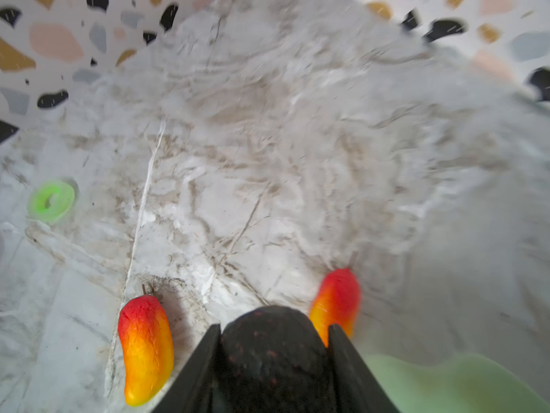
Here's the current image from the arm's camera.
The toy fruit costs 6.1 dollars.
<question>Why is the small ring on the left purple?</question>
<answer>The small ring on the left is not purple, it is light green.</answer>
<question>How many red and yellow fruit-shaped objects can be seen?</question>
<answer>Two</answer>
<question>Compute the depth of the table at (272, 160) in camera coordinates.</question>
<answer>28.7 cm</answer>
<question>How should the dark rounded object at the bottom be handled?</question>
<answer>Grip it firmly on both sides without squeezing too hard.</answer>
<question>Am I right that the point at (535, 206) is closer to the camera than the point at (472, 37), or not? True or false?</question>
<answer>True</answer>
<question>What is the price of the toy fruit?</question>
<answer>6.1 dollars</answer>
